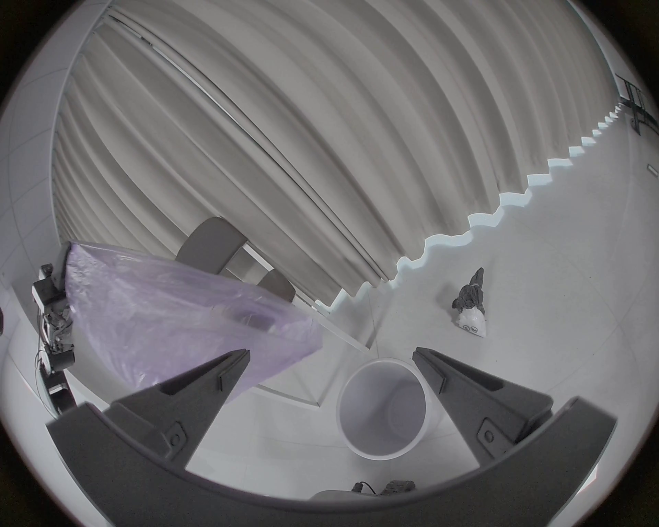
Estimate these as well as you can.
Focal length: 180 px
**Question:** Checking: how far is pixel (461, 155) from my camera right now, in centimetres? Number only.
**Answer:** 52.3

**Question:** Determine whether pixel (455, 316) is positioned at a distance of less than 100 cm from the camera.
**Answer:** yep

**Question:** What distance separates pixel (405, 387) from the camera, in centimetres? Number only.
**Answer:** 46.9

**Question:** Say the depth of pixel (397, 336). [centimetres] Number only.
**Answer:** 64.6

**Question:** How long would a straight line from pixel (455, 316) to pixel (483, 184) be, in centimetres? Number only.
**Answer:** 53.9

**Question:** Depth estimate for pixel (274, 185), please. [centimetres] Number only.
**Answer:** 66.6

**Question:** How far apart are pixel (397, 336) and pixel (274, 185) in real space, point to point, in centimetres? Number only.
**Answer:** 77.8

